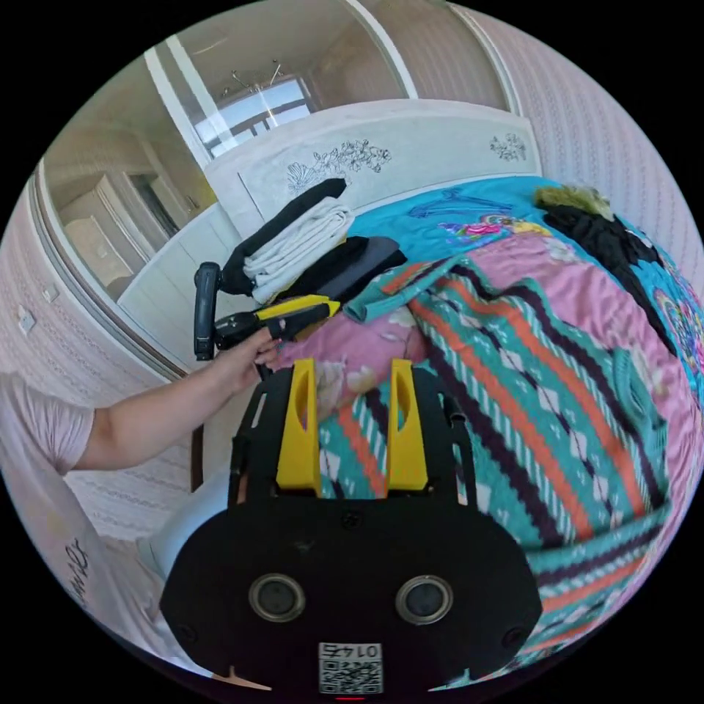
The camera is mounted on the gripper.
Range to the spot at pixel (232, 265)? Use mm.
314 millimeters from the camera.
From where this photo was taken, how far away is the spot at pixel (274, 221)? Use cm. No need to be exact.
Maybe 32 centimeters.
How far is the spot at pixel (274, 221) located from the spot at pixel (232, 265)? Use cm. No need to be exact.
About 11 centimeters.
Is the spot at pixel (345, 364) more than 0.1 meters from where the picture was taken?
yes
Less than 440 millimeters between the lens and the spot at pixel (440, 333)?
yes
